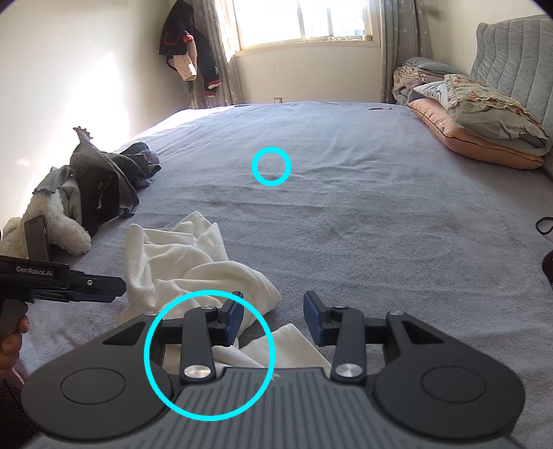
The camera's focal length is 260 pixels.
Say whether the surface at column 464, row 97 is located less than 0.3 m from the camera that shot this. No.
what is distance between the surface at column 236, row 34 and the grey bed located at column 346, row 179 Approximately 2.57 m.
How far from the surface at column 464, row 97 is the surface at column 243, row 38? Just about 2.49 m.
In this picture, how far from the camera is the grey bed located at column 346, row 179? The depth is 0.54 m.
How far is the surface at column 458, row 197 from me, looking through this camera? Roughly 0.44 m.
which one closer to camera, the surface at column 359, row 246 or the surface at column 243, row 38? The closer one is the surface at column 359, row 246.
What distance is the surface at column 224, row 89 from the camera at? 2.30 m.
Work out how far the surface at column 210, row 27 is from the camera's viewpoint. Looks like 1.88 m.
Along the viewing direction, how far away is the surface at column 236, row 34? The depth is 2.09 m.
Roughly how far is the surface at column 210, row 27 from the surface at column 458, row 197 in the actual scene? Somewhere around 2.65 m.
